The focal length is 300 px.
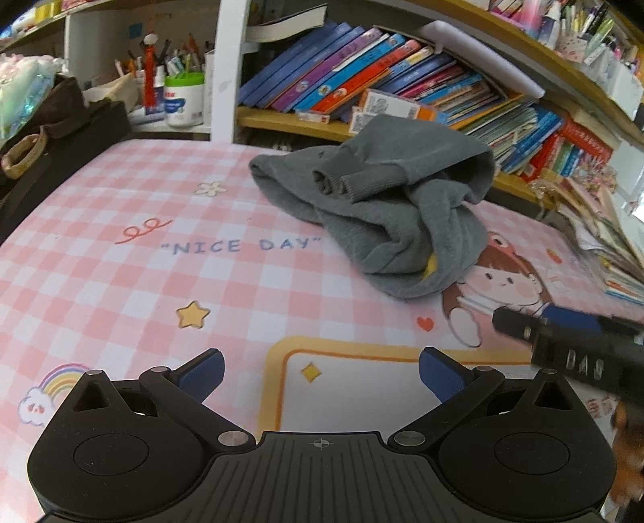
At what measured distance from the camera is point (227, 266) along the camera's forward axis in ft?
0.830

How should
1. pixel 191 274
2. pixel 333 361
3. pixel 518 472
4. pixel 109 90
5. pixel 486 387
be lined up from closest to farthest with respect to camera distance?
pixel 518 472 → pixel 486 387 → pixel 333 361 → pixel 191 274 → pixel 109 90

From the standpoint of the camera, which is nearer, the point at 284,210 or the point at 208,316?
the point at 208,316

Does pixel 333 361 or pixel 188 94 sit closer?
pixel 333 361

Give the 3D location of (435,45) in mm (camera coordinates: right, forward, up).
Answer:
(192, 371, 396)

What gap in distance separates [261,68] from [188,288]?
1.468 feet

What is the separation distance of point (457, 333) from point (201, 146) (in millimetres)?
446

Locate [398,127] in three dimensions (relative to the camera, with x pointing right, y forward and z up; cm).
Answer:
(8.4, 29.7, 16.7)

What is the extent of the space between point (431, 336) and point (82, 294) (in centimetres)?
30.3

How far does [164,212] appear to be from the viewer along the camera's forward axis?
0.958ft

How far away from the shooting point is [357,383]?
199 millimetres

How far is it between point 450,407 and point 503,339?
234mm

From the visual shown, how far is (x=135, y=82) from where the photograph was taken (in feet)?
1.481

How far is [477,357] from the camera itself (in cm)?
23.2

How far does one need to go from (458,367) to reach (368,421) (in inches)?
3.71

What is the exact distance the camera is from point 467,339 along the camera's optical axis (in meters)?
0.244

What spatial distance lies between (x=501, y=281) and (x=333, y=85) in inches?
16.28

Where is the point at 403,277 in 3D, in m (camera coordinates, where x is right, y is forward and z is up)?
(0.068, 0.250, 0.001)

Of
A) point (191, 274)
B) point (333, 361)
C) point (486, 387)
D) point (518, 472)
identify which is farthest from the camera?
point (191, 274)

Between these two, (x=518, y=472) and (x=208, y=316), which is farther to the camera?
(x=208, y=316)

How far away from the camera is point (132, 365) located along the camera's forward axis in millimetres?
171

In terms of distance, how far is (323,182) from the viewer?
0.264m

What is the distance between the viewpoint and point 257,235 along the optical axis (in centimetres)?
29.0
